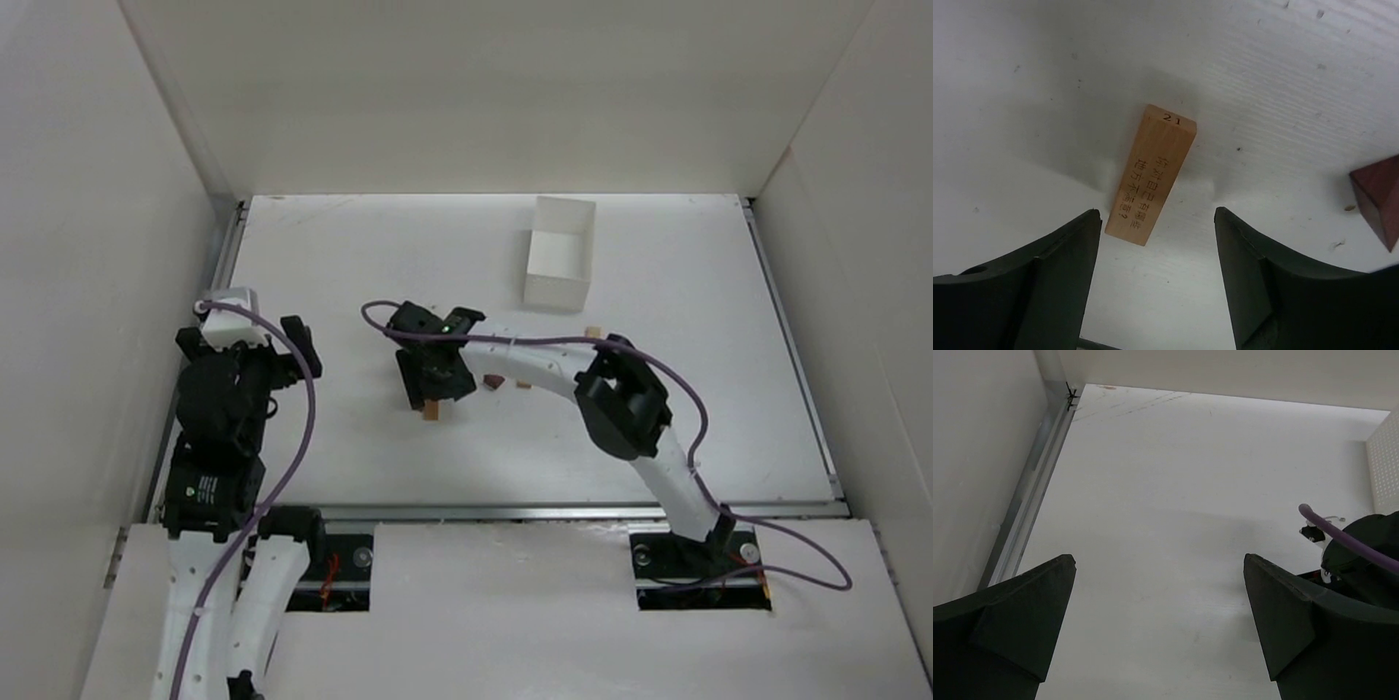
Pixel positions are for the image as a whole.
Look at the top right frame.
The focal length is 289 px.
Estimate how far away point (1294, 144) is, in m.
0.139
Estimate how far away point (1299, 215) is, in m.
0.161
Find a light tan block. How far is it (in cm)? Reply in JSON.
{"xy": [1150, 175], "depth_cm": 13.9}
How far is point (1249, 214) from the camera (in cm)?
16.4
